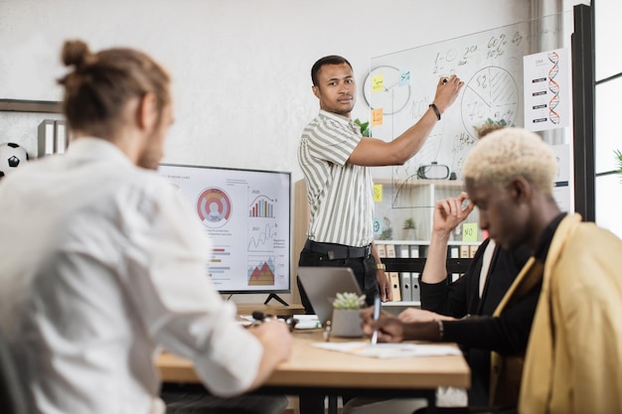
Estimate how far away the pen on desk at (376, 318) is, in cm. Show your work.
Opposite edges: (378, 295), (373, 344)
True size ≈ 12.9 cm
Apparent size = √((378 - 373)² + (344 - 295)²) = 49 px
Focal length ≈ 730 px
Depth = focal length · true size / apparent size = 730 · 12.9 / 49 = 192.2 cm
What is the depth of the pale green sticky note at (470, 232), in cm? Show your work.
Opposite edges: (469, 222), (469, 242)
True size ≈ 10.9 cm
Apparent size = 242 - 222 = 20 px
Depth = focal length · true size / apparent size = 730 · 10.9 / 20 = 397.9 cm
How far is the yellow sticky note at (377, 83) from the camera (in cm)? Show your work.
Opposite edges: (377, 74), (377, 92)
True size ≈ 10.6 cm
Apparent size = 92 - 74 = 18 px
Depth = focal length · true size / apparent size = 730 · 10.6 / 18 = 429.9 cm
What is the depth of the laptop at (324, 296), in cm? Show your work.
Opposite edges: (297, 267), (324, 325)
True size ≈ 18.5 cm
Apparent size = √((324 - 297)² + (325 - 267)²) = 64 px
Depth = focal length · true size / apparent size = 730 · 18.5 / 64 = 211.0 cm
